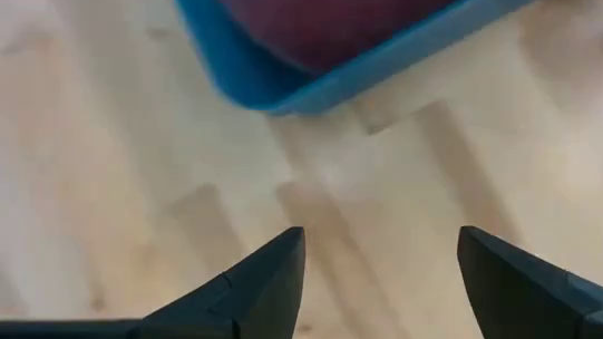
Prompt: Could you tell me how far to the left or right the blue bin seen at (271, 87) is from the fingers? Give it in mm.
Response: Left 52 millimetres.

Prompt: What's the forward offset of the blue bin seen at (271, 87) from the fingertips along the tool axis? Give it in mm.
Response: 90 millimetres.

